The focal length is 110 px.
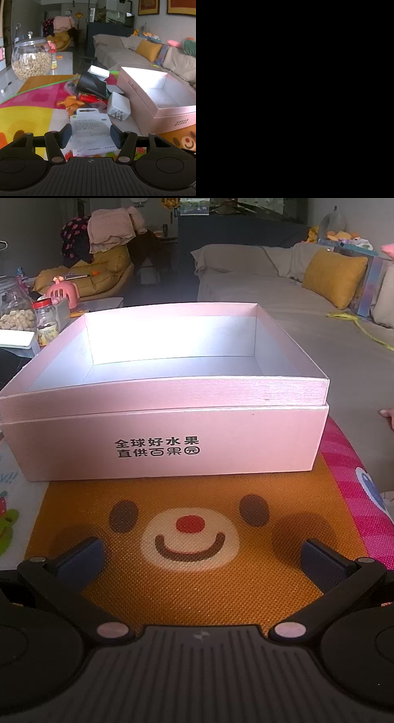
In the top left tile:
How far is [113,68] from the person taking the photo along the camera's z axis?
1.054 meters

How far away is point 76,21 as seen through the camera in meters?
4.013

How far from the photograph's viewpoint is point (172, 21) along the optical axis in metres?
1.047

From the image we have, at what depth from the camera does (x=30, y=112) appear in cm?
20.9

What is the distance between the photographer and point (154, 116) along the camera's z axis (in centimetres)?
17.1

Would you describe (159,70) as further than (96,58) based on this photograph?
No

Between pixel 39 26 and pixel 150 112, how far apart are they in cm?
502.1

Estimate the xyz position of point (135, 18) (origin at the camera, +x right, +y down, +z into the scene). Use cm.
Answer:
(84.7, -174.6, 192.8)

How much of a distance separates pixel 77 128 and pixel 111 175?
12.7cm

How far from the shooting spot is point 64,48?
1.810 metres

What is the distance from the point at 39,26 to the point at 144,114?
5.017 m

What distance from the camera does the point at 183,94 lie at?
28.0 centimetres

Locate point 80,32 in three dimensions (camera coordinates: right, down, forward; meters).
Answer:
(-0.592, -2.278, 3.427)

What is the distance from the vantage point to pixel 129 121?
0.229 metres

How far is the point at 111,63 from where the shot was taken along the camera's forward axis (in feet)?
3.864

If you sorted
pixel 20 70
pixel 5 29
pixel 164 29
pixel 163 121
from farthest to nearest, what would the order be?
pixel 5 29
pixel 164 29
pixel 20 70
pixel 163 121

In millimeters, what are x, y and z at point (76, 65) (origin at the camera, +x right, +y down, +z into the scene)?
(-394, -609, 2016)

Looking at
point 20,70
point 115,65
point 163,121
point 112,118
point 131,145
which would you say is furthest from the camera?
point 115,65

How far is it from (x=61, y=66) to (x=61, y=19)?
1917 millimetres

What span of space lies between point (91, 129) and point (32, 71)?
1.799 ft

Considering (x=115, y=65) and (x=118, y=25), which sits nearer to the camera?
(x=115, y=65)

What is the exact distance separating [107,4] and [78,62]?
232.6 centimetres

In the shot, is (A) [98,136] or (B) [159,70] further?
(B) [159,70]
